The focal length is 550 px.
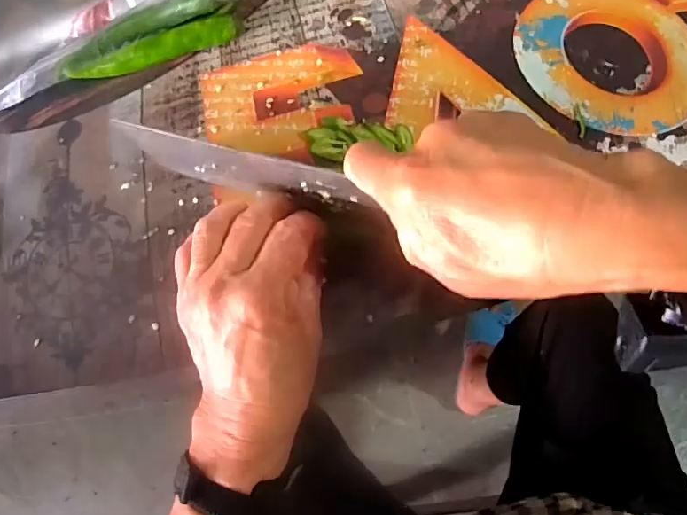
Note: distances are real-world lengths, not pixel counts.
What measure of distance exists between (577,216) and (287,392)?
0.524 feet

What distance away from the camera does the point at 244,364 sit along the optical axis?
0.255 m

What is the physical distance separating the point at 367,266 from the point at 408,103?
11.4 centimetres

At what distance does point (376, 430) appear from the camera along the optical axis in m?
0.980

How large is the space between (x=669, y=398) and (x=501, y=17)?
89.1 centimetres

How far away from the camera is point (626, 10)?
0.343 meters

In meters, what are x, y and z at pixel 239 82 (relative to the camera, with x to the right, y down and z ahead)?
(-0.074, -0.122, 0.365)

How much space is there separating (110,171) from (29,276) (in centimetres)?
9.6

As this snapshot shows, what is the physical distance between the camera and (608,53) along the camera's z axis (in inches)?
13.16

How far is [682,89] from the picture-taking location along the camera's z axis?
12.54 inches

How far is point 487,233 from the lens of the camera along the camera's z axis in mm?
187

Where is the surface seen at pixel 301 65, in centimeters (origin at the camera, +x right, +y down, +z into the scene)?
(-3.0, -13.2, 36.1)

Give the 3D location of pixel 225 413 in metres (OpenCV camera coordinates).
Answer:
(-0.060, 0.080, 0.265)

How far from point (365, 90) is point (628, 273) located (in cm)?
23.2

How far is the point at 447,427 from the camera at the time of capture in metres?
0.960

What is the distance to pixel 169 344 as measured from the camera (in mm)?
313

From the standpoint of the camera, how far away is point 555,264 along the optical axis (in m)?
0.177
